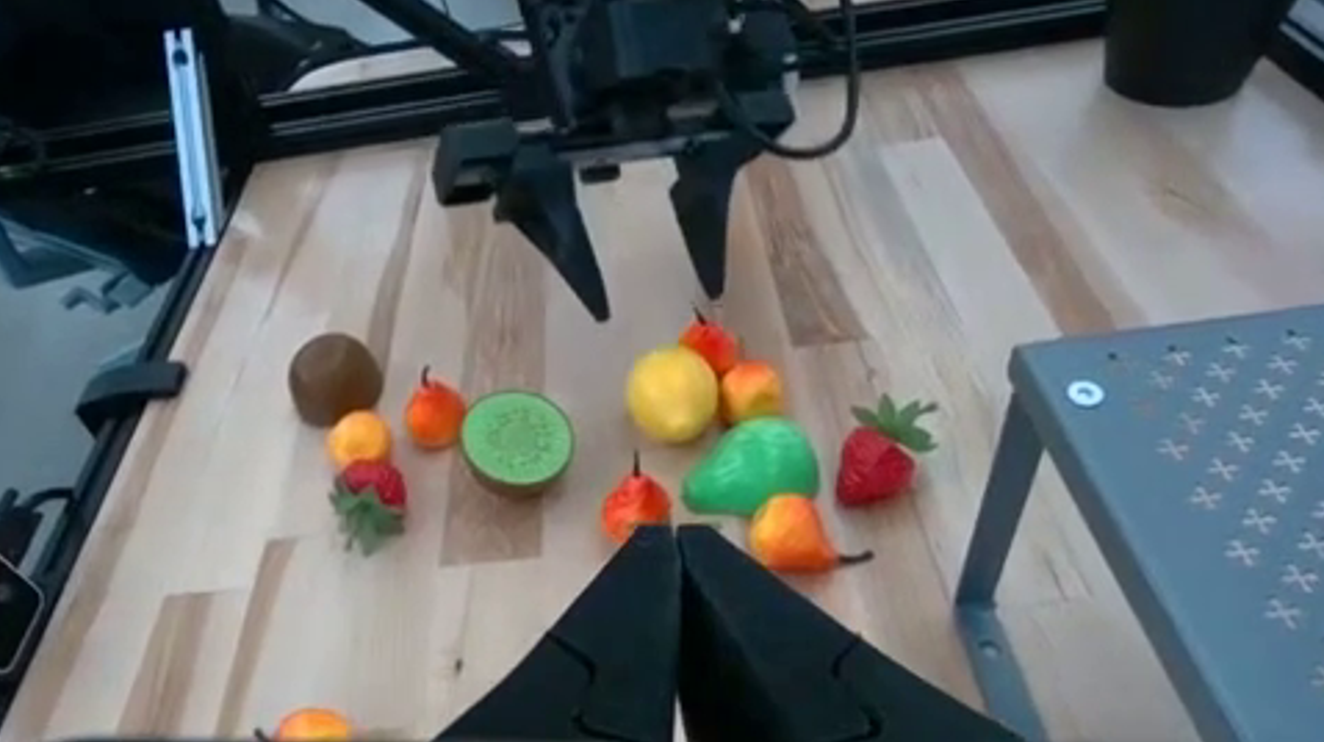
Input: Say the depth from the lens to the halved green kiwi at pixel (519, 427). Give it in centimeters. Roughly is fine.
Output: Looks like 41 centimeters.
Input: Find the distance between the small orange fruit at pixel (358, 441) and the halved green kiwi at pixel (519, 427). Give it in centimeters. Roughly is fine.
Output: Just about 8 centimeters.
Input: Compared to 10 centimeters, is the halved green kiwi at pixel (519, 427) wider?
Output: no
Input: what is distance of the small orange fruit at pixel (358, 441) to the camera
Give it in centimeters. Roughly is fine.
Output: Maybe 43 centimeters.
